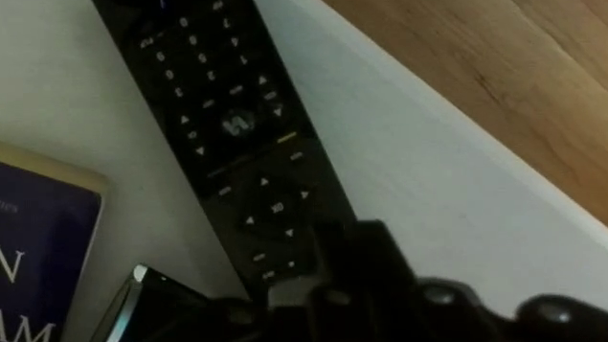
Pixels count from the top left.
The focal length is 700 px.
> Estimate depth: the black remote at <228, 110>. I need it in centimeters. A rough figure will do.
27 cm
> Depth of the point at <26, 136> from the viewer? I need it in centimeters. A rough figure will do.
29 cm
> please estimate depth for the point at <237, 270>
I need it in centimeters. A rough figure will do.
29 cm
